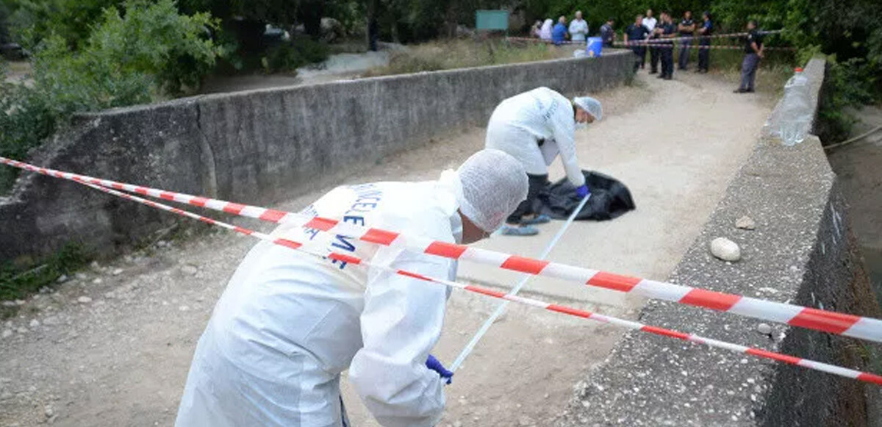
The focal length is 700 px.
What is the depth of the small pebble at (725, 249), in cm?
323.2
